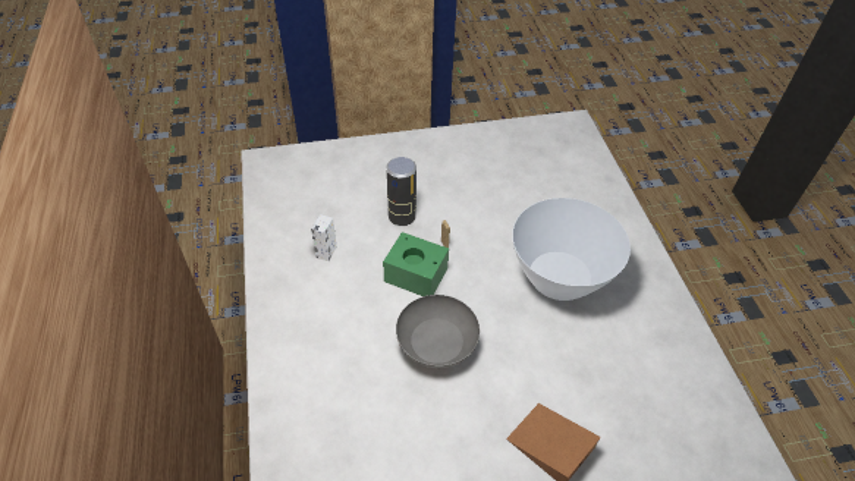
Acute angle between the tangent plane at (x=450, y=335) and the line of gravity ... 89 degrees
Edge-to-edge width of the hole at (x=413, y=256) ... 37 millimeters
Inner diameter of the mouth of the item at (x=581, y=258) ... 191 millimeters
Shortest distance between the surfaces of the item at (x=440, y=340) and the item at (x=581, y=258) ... 110 millimeters
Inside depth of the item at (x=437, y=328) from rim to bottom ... 35 millimeters
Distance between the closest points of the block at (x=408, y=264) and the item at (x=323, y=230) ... 110 millimeters
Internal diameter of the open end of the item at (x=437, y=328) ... 132 millimeters
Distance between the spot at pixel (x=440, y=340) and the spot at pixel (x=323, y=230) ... 274 millimeters
